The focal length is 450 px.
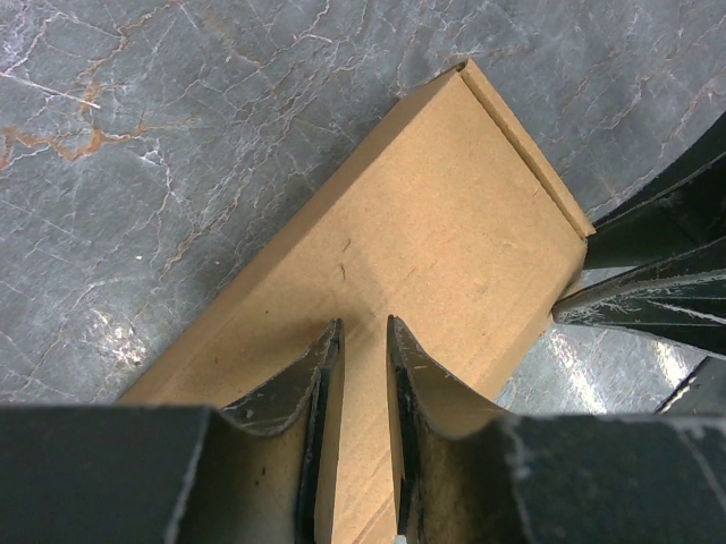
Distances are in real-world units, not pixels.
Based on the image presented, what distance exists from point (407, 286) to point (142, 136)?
0.381 ft

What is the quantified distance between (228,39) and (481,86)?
10.2cm

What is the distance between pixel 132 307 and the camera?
0.566 ft

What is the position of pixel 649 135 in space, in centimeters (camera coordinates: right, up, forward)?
(16.8, 8.3, 26.5)

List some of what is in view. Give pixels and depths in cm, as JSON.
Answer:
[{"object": "box lid", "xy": [430, 227], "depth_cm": 16.0}]

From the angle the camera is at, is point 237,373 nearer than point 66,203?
Yes

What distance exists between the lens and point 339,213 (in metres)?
0.147

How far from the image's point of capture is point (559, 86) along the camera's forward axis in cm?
23.8

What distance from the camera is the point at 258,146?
7.27 inches

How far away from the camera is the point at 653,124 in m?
0.266

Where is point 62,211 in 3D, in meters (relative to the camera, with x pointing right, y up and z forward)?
(-0.113, 0.023, 0.162)

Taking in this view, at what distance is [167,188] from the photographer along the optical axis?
0.570 ft

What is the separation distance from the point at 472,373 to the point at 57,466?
0.156 meters

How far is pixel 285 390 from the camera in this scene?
8.7 centimetres

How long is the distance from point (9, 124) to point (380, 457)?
0.578 ft

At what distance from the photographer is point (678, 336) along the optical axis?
7.56 inches

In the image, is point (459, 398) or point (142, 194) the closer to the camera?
point (459, 398)

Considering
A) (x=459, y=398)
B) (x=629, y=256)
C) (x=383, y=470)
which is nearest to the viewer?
(x=459, y=398)
